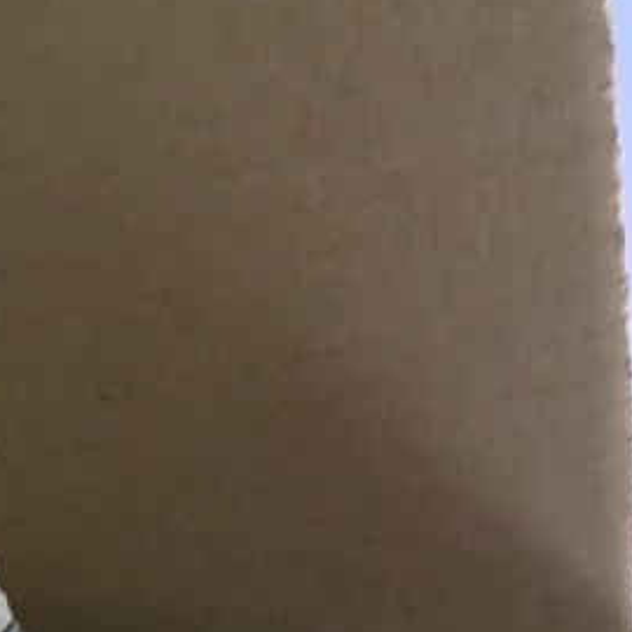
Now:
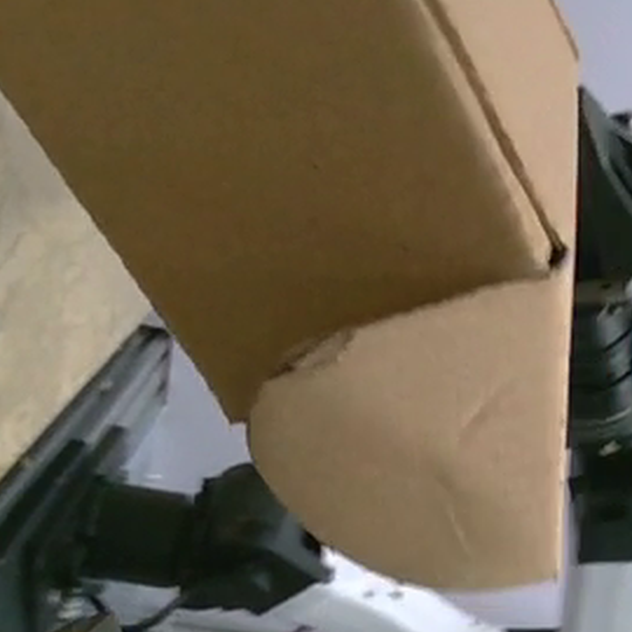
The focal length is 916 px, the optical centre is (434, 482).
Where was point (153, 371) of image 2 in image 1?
hidden
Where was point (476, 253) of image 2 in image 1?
moved
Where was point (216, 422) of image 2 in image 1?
hidden
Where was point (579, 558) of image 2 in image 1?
out of view
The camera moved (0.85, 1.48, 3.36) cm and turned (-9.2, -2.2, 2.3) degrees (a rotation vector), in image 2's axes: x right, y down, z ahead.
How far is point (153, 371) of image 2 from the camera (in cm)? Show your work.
Same point in image 1: hidden, so can't triangulate
Estimated depth ≈ 77.8 cm
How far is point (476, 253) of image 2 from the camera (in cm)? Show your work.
Same point in image 1: it moved, so can't triangulate
Estimated depth ≈ 15.2 cm
